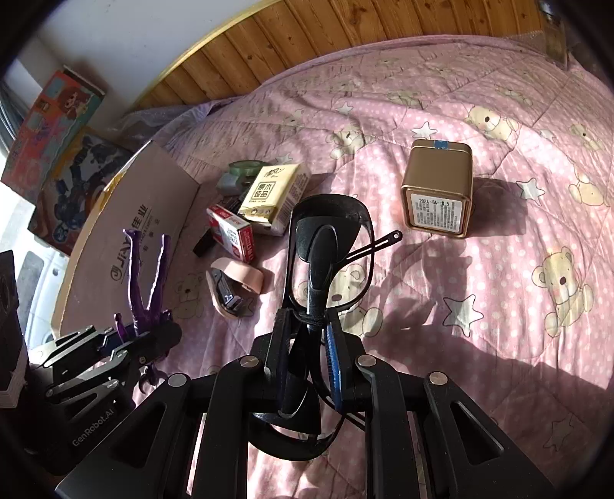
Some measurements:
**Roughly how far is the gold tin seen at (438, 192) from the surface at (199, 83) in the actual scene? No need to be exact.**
~0.75 m

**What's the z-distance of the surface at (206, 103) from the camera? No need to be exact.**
~0.58 m

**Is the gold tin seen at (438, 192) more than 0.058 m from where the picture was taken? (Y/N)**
Y

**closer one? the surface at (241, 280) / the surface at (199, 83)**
the surface at (241, 280)

